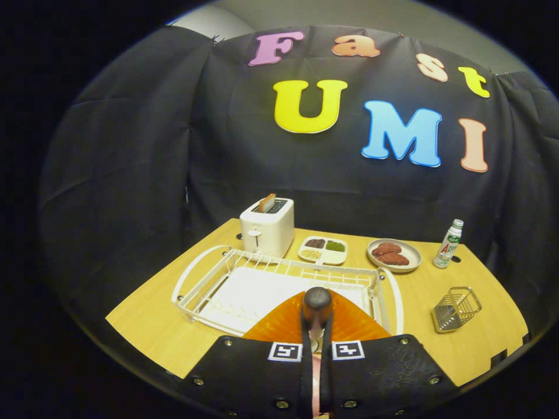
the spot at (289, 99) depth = 71.2 centimetres
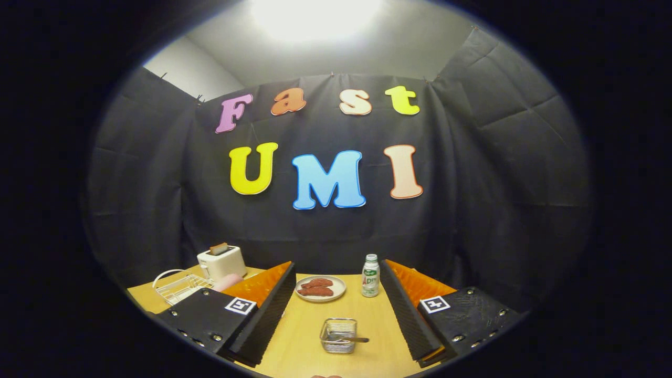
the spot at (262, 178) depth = 82.3 centimetres
